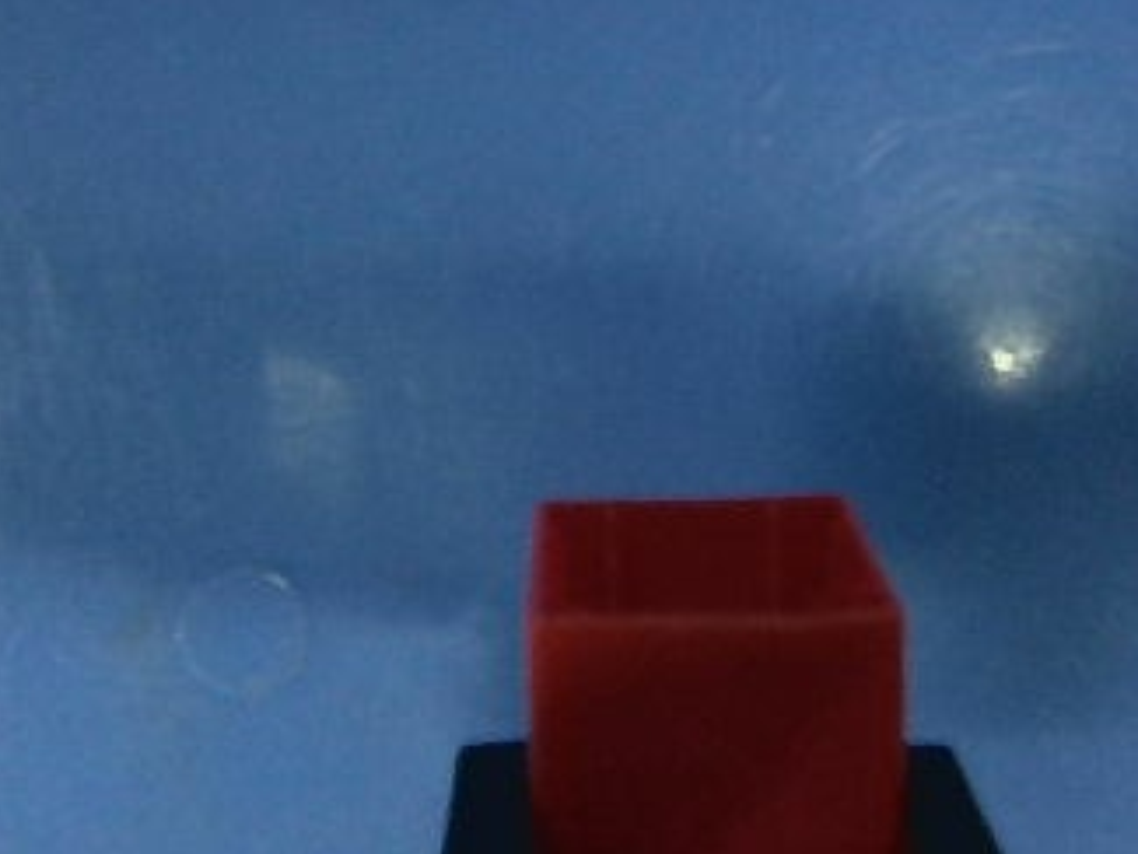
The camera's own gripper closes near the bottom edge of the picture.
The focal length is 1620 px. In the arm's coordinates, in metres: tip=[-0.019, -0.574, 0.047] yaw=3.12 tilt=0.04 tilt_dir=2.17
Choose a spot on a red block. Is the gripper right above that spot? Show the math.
Red block: pixel (712, 750)
Spot straight below the gripper: (723, 828)
Offset right in the picture: about -0.002 m
Offset up in the picture: about 0.016 m
Picture right, in the arm's axes = (cos(yaw), sin(yaw)) = (cos(3.12), sin(3.12)) = (-1.000, 0.022)
Picture up, in the arm's axes = (-sin(yaw), cos(yaw)) = (-0.022, -1.000)
Move = offset right * picture right + offset up * picture up = -0.002 * (-1.000, 0.022) + 0.016 * (-0.022, -1.000) = (0.002, -0.016) m
Target = tip + move = (-0.019, -0.574) + (0.002, -0.016) = (-0.017, -0.590) m
Length of the move = sqrt(0.002^2 + (-0.016)^2) = 0.016 m
Lined up (within 0.02 m)? 0.016 < 0.02, so yes
